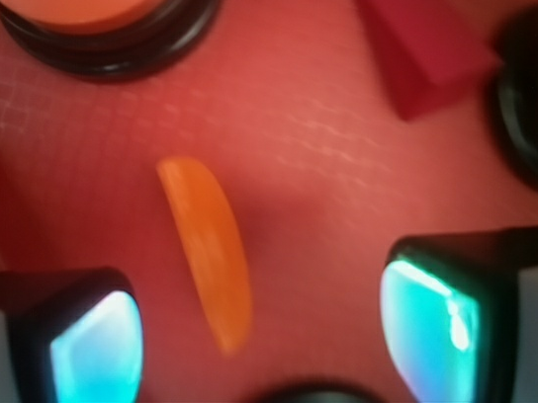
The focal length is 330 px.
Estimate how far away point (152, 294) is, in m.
0.122
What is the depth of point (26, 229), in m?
0.116
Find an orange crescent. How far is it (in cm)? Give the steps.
Location: (208, 251)
Edges: (187, 260), (242, 242)
Span in the image = sqrt((242 - 187)^2 + (260 - 242)^2) = 58 px
True span: about 1.9 cm
Depth = focal length * true span / span in the image = 330 * 1.9 / 58 = 10.8 cm
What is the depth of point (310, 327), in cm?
12.7
